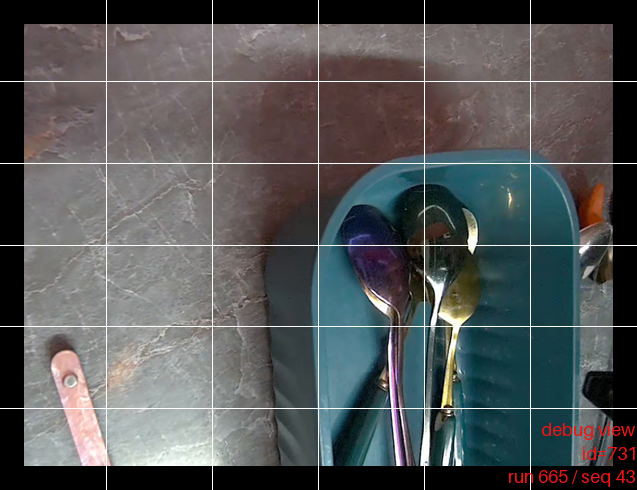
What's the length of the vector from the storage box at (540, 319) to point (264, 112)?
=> 186 mm
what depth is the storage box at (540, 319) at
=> 259 mm
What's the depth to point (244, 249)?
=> 208 mm
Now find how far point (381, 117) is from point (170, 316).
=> 161 mm
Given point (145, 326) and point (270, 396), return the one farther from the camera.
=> point (270, 396)
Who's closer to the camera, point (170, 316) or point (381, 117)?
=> point (170, 316)
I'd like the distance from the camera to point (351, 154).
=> 244 mm
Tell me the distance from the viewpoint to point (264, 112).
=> 212 mm
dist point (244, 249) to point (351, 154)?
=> 82 mm
